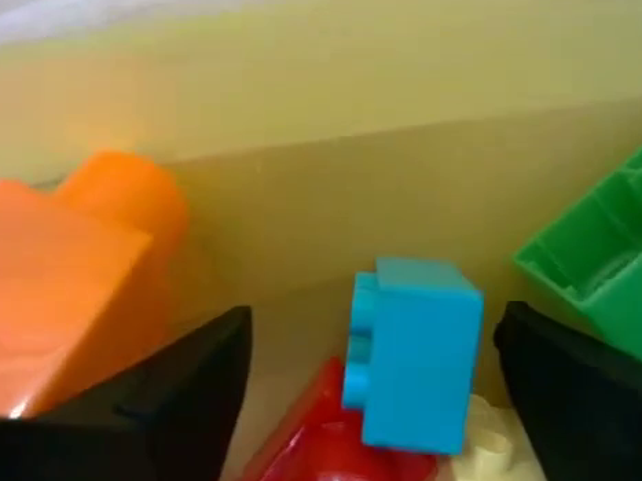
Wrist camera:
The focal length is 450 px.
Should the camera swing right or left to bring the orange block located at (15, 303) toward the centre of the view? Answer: left
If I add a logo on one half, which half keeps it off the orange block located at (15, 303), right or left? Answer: right
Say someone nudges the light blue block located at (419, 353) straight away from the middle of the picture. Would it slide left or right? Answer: right
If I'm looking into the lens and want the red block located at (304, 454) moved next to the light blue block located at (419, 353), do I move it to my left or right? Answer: left
